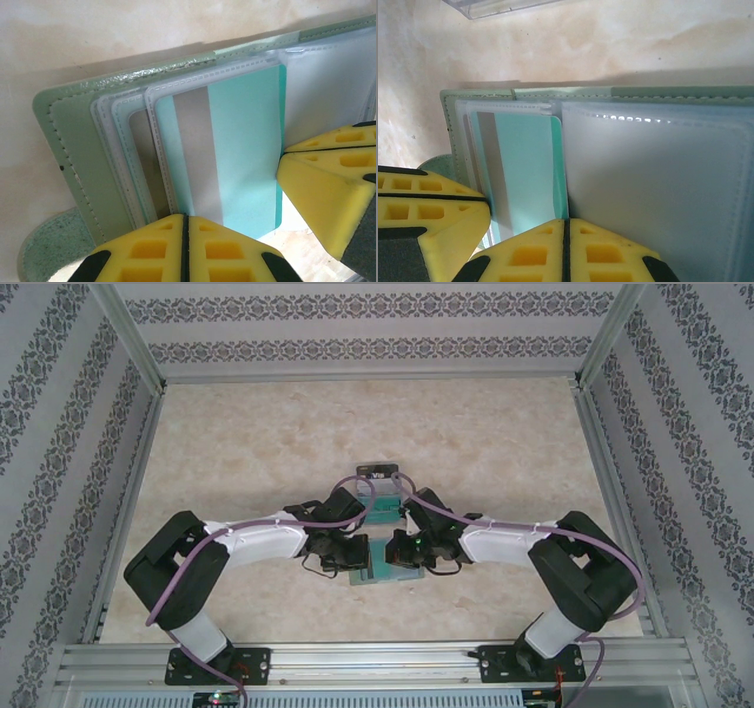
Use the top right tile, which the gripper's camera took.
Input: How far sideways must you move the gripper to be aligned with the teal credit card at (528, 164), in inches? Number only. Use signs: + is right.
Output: -0.7
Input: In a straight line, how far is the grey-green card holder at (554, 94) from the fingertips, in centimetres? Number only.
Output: 5.5
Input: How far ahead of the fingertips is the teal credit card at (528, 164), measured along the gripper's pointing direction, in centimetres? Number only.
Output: 1.5
